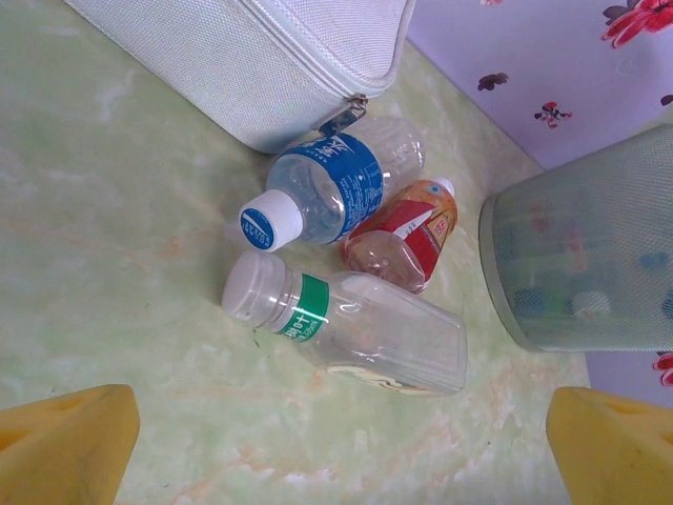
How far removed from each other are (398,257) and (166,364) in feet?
0.513

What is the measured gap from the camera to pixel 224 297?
226 mm

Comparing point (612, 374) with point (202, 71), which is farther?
point (612, 374)

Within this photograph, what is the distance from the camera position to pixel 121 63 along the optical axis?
22.7 cm

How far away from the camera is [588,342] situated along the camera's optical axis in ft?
1.423

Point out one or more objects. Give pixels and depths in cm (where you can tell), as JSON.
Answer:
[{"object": "clear green-banded bottle", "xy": [358, 331]}, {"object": "blue-wrapped bottle", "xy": [337, 189], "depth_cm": 23.6}, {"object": "red-orange bottle", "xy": [406, 231], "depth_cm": 28.0}]

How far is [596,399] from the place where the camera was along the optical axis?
0.079 metres

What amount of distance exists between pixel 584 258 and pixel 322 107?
308 millimetres

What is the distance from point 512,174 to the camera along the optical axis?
61.9 centimetres

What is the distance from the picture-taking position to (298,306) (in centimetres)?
22.1

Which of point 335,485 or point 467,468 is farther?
point 467,468

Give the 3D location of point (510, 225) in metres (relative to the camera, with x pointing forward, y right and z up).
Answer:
(0.462, 0.195, 0.030)

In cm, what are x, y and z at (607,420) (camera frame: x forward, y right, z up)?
(7.2, 4.8, -3.0)

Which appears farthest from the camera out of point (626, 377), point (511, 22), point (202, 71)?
point (626, 377)

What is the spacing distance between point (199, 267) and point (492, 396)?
331mm

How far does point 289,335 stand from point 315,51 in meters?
0.149

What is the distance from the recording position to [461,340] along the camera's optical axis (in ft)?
0.927

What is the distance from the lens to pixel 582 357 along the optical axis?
638mm
